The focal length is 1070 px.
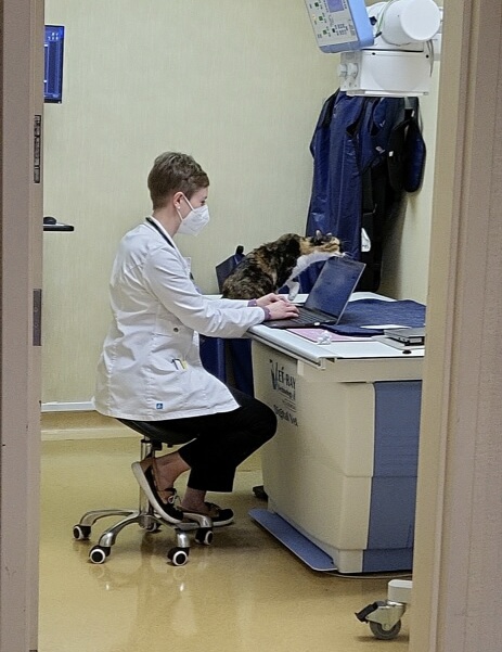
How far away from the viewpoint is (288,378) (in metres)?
3.58

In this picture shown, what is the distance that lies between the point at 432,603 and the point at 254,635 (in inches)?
38.3

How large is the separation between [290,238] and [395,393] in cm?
104

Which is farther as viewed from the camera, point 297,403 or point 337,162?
point 337,162

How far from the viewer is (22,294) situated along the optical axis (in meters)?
1.77

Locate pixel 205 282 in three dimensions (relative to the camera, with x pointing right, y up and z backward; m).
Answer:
(-0.21, 0.20, -4.94)

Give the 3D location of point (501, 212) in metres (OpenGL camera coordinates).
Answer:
(0.46, 0.21, -1.97)

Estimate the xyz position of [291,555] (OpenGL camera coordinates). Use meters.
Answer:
(0.13, -0.77, -3.56)

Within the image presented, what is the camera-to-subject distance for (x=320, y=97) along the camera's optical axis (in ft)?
16.2

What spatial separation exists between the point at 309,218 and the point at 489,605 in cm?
299

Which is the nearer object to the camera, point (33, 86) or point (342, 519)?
point (33, 86)

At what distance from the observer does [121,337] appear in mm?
3441

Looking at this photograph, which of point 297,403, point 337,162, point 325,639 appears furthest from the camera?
point 337,162

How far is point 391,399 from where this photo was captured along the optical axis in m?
3.20

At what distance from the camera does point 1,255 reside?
1.76 meters

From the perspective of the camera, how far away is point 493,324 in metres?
2.00

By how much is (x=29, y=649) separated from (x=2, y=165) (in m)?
0.85

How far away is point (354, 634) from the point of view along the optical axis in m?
2.95

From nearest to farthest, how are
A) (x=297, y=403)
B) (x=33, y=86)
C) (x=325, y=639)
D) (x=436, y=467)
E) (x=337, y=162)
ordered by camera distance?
(x=33, y=86)
(x=436, y=467)
(x=325, y=639)
(x=297, y=403)
(x=337, y=162)

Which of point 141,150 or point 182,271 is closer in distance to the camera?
point 182,271

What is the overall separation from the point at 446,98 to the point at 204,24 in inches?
117

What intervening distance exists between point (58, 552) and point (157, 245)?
1069mm

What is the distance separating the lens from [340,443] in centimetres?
322
